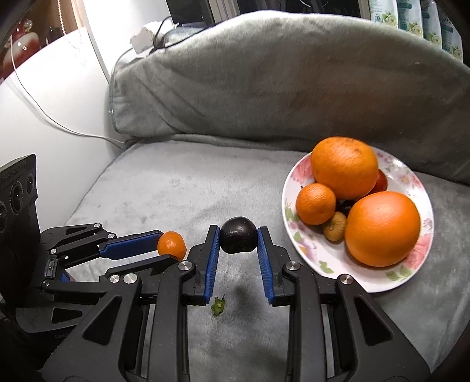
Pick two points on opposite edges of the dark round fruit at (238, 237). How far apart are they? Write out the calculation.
True span ≈ 2.5 cm
Edge pixels: (238, 216), (238, 252)
Apparent span = 252 - 216 = 36 px
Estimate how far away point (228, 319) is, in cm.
12.8
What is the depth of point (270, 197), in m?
0.211
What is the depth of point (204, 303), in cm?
6.5
